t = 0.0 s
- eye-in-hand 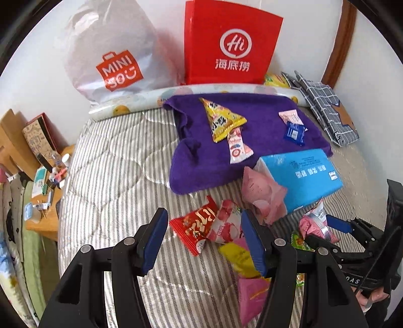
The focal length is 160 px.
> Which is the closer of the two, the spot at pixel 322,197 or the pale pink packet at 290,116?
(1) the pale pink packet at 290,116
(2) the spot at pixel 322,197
(2)
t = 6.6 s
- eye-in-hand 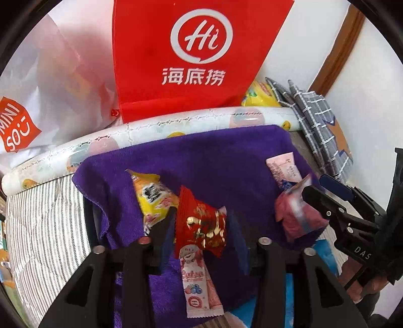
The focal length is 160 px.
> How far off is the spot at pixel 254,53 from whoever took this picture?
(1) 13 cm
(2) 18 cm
(2)
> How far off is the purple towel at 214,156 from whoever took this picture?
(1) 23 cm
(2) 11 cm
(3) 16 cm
(1)
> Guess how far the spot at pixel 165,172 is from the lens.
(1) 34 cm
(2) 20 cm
(2)
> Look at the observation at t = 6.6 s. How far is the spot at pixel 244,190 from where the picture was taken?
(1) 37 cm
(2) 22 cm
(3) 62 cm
(2)
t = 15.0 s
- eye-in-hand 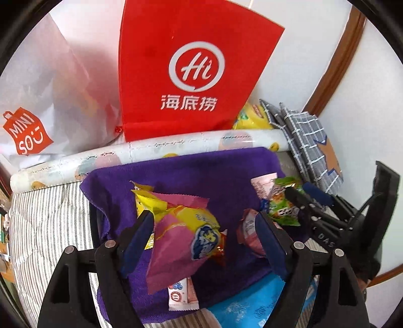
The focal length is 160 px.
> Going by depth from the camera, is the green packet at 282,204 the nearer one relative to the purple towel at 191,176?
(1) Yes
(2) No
(1)
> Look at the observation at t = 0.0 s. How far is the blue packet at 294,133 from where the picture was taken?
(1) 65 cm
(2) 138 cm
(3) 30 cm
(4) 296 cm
(3)
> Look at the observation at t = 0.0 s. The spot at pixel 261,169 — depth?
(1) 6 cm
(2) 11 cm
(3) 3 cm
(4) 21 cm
(4)
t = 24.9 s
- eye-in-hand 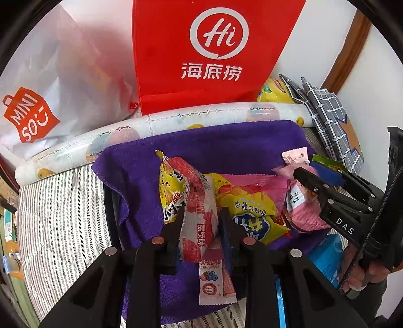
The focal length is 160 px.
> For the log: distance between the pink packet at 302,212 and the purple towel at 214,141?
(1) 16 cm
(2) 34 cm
(1)
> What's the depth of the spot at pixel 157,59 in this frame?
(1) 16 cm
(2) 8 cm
(1)
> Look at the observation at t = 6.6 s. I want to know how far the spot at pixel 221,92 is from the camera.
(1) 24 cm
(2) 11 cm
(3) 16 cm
(1)
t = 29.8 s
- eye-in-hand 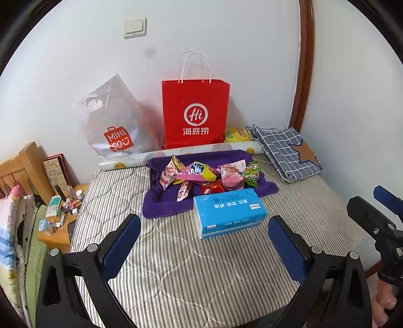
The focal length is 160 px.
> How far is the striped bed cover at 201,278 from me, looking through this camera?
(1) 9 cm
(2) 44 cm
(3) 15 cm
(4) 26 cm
(4)
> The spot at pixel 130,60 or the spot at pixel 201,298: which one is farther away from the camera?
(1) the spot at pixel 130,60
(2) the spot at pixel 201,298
(1)
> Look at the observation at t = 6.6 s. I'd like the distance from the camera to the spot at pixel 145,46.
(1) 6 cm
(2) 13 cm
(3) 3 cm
(2)
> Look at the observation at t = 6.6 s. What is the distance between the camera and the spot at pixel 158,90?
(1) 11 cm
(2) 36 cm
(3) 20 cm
(3)
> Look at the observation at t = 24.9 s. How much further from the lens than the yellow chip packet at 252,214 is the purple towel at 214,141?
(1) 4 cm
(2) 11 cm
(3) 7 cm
(2)
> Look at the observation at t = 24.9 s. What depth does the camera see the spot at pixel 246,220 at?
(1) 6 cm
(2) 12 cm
(2)
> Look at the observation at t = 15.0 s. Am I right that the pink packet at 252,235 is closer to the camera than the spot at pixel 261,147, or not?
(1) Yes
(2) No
(1)
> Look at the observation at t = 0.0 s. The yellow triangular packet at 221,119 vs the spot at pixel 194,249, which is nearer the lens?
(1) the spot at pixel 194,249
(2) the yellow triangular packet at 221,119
(1)
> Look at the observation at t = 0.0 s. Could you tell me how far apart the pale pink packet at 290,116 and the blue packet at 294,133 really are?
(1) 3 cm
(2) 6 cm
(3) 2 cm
(2)
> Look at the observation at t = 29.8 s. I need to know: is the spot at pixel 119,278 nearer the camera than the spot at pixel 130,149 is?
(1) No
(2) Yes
(2)
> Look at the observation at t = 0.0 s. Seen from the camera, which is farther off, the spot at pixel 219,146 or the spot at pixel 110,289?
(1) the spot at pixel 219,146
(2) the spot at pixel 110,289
(1)
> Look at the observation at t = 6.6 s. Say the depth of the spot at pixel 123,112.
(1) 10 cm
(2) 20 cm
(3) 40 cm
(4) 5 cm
(2)
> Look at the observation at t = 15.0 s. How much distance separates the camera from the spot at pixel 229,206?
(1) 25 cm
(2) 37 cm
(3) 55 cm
(1)
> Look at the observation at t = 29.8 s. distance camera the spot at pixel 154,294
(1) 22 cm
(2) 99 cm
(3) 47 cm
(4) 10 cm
(1)
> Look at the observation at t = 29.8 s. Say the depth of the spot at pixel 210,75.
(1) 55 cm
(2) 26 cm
(1)
